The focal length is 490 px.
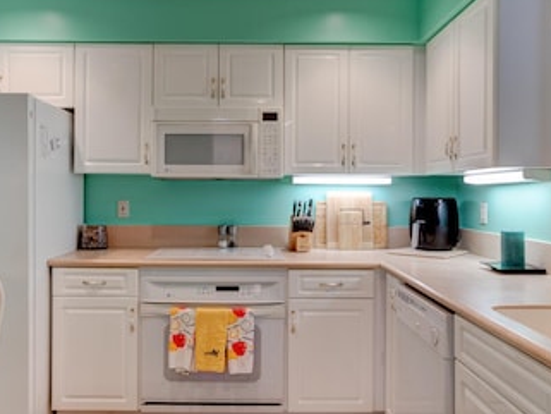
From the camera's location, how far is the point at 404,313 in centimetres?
231

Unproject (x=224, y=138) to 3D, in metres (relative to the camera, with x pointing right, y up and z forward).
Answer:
(-0.32, 0.42, 2.98)

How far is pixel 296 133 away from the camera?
10.0 ft

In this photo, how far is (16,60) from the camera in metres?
2.94

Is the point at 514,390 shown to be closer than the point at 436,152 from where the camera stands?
Yes

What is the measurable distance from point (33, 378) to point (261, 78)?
2087 mm

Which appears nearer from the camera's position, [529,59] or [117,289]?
[529,59]

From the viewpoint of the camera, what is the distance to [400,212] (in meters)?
3.35

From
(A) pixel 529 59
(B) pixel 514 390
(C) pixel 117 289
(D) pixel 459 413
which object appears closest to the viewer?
(B) pixel 514 390

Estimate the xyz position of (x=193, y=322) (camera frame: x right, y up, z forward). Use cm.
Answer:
(-44, -60, 264)

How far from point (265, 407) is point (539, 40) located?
224cm

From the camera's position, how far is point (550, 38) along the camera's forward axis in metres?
2.10

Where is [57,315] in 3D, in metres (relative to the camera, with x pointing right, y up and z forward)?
(-1.19, -0.58, 2.67)

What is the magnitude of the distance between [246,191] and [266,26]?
3.48ft

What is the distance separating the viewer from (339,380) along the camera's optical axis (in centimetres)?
275

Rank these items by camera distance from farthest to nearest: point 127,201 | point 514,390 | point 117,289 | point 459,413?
point 127,201 → point 117,289 → point 459,413 → point 514,390

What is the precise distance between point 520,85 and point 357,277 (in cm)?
124

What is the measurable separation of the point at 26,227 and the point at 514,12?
8.04ft

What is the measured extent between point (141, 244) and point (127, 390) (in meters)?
0.93

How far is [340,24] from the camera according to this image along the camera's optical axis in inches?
119

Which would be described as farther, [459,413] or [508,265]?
[508,265]

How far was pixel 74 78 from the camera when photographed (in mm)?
2978

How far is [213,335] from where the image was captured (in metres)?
2.62
